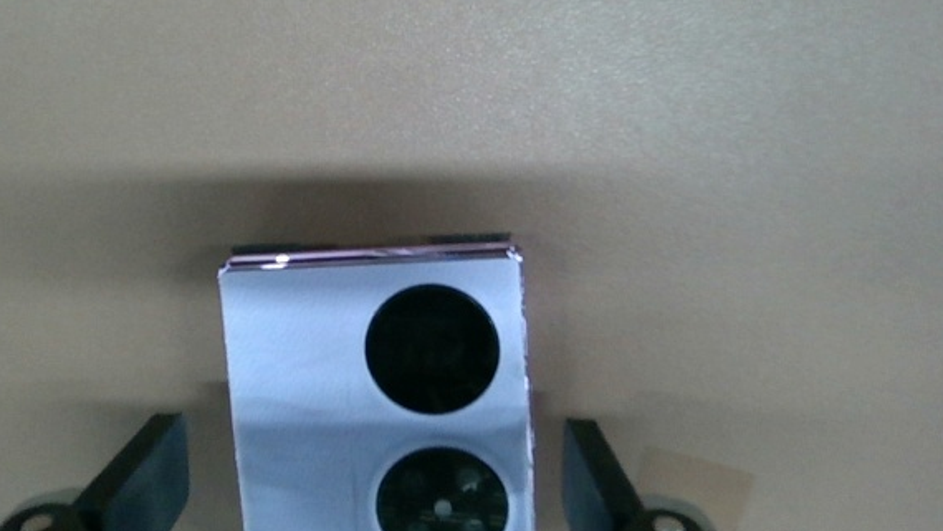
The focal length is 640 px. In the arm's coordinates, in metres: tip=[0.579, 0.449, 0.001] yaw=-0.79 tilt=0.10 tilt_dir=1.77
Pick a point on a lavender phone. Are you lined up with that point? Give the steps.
Lavender phone: pixel (376, 416)
Going straight down, the gripper lands at: (380, 432)
Gap right in the picture ≈ 0.001 m
Gap up in the picture ≈ 0.009 m
Picture right, in the arm's axes = (cos(yaw), sin(yaw)) = (cos(-0.79), sin(-0.79)) = (0.704, -0.710)
Picture up, in the arm's axes = (-sin(yaw), cos(yaw)) = (0.710, 0.704)
Move = gap right × picture right + gap up × picture up = 0.001 × (0.704, -0.710) + 0.009 × (0.710, 0.704) = (0.007, 0.006) m
New position = tip + move = (0.579, 0.449) + (0.007, 0.006) = (0.586, 0.455) m
Length of the move = √(0.007² + 0.006²) = 0.009 m
Lined up (within 0.02 m)? 0.009 < 0.02, so yes
